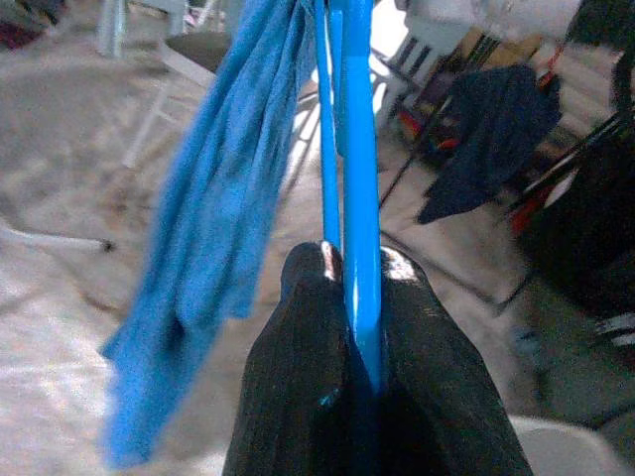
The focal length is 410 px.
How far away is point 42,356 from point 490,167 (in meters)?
0.99

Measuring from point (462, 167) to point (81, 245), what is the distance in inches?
34.24

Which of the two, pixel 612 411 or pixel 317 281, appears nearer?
pixel 317 281

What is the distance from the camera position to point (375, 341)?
67 millimetres

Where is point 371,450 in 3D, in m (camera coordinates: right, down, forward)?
(0.008, 0.034, 0.063)

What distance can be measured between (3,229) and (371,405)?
0.94m

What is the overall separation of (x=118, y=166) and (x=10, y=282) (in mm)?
442

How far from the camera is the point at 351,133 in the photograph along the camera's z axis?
0.273ft

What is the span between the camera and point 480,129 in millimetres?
876

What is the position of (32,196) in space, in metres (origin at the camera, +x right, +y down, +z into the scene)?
(-0.693, -0.094, 0.959)

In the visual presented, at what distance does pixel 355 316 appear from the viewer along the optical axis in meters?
0.07

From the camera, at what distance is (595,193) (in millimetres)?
881

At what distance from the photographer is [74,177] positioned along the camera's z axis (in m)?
1.05

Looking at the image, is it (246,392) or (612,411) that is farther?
(612,411)

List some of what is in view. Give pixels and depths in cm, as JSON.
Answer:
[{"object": "blue bar", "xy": [358, 188], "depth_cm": 7.9}]

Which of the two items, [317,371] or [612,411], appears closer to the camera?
[317,371]

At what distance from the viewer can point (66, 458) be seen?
2.170ft

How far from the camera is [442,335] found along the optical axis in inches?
2.50
